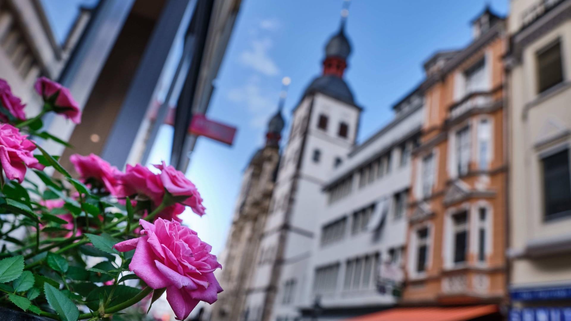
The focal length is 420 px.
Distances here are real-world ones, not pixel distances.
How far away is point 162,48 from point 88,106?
0.51 m

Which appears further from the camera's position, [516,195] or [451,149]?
[451,149]

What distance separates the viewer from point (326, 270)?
806 inches

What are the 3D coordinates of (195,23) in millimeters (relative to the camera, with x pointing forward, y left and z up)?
(3424, 724, 1103)

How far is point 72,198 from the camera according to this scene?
127 cm

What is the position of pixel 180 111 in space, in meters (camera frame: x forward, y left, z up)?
(4.20, 1.04, 0.48)

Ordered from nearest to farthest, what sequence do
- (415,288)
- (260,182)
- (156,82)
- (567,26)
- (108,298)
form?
(108,298) < (156,82) < (567,26) < (415,288) < (260,182)

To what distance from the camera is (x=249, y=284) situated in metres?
33.7

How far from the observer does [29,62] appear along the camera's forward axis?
61.3 inches

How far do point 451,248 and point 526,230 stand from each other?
239 cm

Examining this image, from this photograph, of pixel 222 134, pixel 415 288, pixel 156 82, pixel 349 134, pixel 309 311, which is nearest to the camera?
pixel 156 82

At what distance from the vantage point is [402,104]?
826 inches

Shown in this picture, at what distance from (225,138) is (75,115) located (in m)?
4.64

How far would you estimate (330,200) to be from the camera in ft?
76.0

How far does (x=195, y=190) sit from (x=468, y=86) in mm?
14702

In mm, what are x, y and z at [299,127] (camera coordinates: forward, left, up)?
(33969, -1155, 2607)

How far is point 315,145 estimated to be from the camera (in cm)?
3158

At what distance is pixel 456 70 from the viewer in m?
14.4

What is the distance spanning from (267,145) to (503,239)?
114ft

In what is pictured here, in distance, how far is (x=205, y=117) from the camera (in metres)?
6.20

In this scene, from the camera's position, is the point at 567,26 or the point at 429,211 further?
the point at 429,211

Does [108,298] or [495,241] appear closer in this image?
[108,298]

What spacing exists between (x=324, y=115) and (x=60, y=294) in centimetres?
3271
